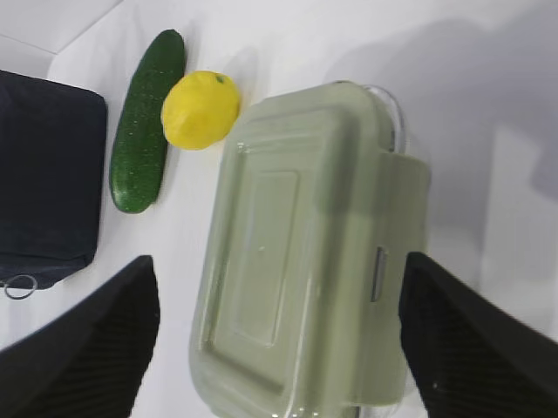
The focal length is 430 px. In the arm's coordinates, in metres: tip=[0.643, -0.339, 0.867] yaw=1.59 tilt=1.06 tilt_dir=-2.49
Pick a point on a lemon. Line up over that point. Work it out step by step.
Lemon: at (201, 108)
Going straight down, the gripper lands at: (340, 291)
Gap right in the picture ≈ -0.126 m
Gap up in the picture ≈ 0.136 m
Picture right, in the arm's axes = (cos(yaw), sin(yaw)) = (cos(1.59), sin(1.59)) = (-0.019, 1.000)
Picture up, in the arm's axes = (-sin(yaw), cos(yaw)) = (-1.000, -0.019)
Move = gap right · picture right + gap up · picture up = -0.126 · (-0.019, 1.000) + 0.136 · (-1.000, -0.019) = (-0.134, -0.129) m
Target = tip + move = (0.643, -0.339) + (-0.134, -0.129) = (0.509, -0.468) m
Distance to move = √((-0.134)² + (-0.129)²) = 0.186 m
Lined up to begin with (within 0.02 m)? 0.186 ≥ 0.02, so no
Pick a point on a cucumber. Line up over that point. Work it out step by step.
Cucumber: at (146, 134)
Going straight down, the gripper lands at: (340, 291)
Gap right in the picture ≈ -0.226 m
Gap up in the picture ≈ 0.160 m
Picture right, in the arm's axes = (cos(yaw), sin(yaw)) = (cos(1.59), sin(1.59)) = (-0.019, 1.000)
Picture up, in the arm's axes = (-sin(yaw), cos(yaw)) = (-1.000, -0.019)
Move = gap right · picture right + gap up · picture up = -0.226 · (-0.019, 1.000) + 0.160 · (-1.000, -0.019) = (-0.156, -0.229) m
Target = tip + move = (0.643, -0.339) + (-0.156, -0.229) = (0.487, -0.568) m
Distance to move = √((-0.156)² + (-0.229)²) = 0.277 m
Lined up to begin with (within 0.02 m)? 0.277 ≥ 0.02, so no
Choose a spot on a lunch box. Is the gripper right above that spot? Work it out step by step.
Lunch box: at (305, 219)
Going straight down, the gripper lands at: (340, 291)
Gap right in the picture ≈ -0.011 m
Gap up in the picture ≈ 0.027 m
Picture right, in the arm's axes = (cos(yaw), sin(yaw)) = (cos(1.59), sin(1.59)) = (-0.019, 1.000)
Picture up, in the arm's axes = (-sin(yaw), cos(yaw)) = (-1.000, -0.019)
Move = gap right · picture right + gap up · picture up = -0.011 · (-0.019, 1.000) + 0.027 · (-1.000, -0.019) = (-0.027, -0.012) m
Target = tip + move = (0.643, -0.339) + (-0.027, -0.012) = (0.616, -0.351) m
Distance to move = √((-0.027)² + (-0.012)²) = 0.030 m
Lined up (within 0.02 m)? 0.030 ≥ 0.02, so no
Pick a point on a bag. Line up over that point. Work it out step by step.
Bag: at (44, 183)
Going straight down, the gripper lands at: (340, 291)
Gap right in the picture ≈ -0.379 m
Gap up in the picture ≈ 0.151 m
Picture right, in the arm's axes = (cos(yaw), sin(yaw)) = (cos(1.59), sin(1.59)) = (-0.019, 1.000)
Picture up, in the arm's axes = (-sin(yaw), cos(yaw)) = (-1.000, -0.019)
Move = gap right · picture right + gap up · picture up = -0.379 · (-0.019, 1.000) + 0.151 · (-1.000, -0.019) = (-0.144, -0.382) m
Target = tip + move = (0.643, -0.339) + (-0.144, -0.382) = (0.499, -0.721) m
Distance to move = √((-0.144)² + (-0.382)²) = 0.408 m
Lined up to begin with (within 0.02 m)? 0.408 ≥ 0.02, so no
